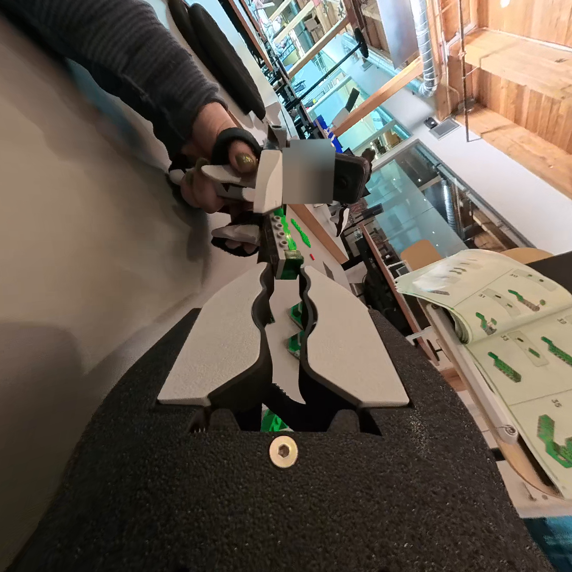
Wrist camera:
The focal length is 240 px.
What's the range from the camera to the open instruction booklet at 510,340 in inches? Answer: approximately 14.5 in
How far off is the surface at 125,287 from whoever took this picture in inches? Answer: approximately 5.9 in
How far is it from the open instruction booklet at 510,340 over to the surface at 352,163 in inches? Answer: approximately 14.6 in
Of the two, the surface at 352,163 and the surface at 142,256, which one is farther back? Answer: the surface at 352,163
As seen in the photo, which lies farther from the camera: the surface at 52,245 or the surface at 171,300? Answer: the surface at 171,300
